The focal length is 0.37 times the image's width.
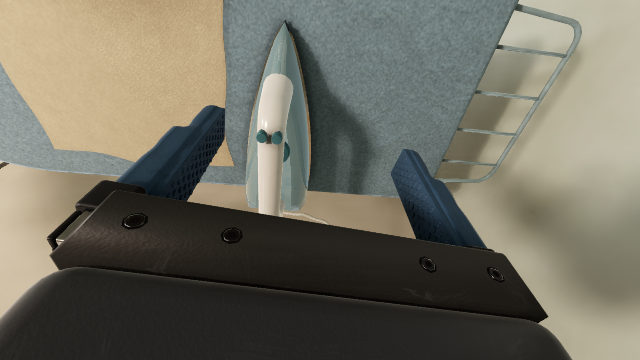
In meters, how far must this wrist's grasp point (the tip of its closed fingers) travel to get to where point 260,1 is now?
0.272

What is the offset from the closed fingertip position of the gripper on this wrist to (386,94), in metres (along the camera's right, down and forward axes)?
(0.106, -0.111, 0.240)

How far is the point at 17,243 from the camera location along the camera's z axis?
0.658 meters

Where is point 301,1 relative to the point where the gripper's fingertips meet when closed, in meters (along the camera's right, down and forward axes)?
(-0.021, -0.204, 0.167)

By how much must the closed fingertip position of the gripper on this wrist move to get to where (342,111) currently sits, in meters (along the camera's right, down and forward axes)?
(0.039, -0.089, 0.255)

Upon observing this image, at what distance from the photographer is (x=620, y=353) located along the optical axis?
0.356 meters

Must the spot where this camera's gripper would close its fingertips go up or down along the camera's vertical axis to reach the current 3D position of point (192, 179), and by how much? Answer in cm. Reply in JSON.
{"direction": "down", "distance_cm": 2.2}

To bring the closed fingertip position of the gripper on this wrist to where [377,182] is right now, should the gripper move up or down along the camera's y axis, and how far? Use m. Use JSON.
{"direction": "down", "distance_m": 0.027}

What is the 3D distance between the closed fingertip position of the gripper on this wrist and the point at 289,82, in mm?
189

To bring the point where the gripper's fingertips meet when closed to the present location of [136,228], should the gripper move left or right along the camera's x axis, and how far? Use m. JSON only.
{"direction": "left", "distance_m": 0.037}

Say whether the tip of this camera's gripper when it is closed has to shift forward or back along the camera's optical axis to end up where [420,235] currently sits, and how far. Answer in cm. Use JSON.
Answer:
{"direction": "back", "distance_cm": 3.2}

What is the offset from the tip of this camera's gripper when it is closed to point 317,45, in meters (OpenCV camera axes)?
(-0.001, -0.164, 0.197)

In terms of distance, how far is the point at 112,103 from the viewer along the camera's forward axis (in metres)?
0.389

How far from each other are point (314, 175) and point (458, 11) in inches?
12.72

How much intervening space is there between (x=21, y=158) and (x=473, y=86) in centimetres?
77.3

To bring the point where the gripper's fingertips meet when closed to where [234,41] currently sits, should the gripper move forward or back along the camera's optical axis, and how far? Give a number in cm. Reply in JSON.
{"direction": "forward", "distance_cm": 19.2}

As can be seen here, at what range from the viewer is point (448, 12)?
0.329 m

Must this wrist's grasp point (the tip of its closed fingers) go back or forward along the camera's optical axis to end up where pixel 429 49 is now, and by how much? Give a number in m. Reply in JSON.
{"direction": "forward", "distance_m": 0.203}

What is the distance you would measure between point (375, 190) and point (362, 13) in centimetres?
30.3

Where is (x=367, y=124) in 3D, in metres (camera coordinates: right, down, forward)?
(0.079, -0.093, 0.420)
